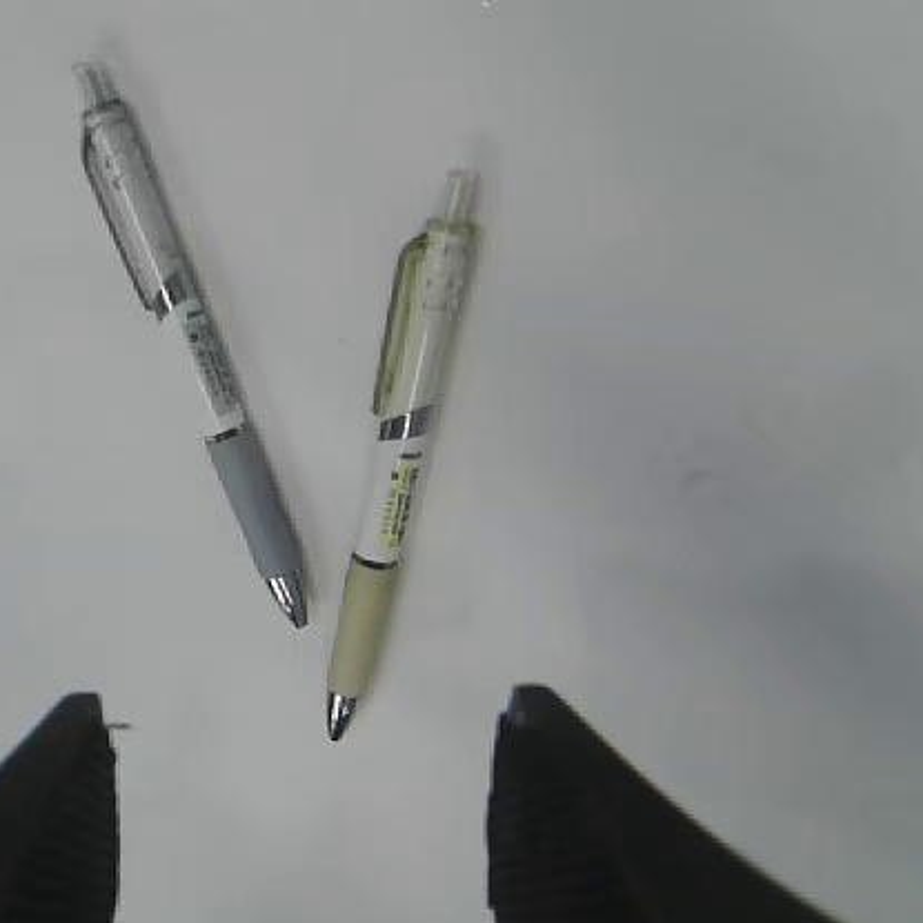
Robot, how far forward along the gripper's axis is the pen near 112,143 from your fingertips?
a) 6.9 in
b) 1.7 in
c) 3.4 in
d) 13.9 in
a)
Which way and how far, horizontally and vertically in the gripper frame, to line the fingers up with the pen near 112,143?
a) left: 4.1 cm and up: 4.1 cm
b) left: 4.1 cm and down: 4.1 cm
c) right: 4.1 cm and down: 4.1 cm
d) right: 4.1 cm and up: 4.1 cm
a)
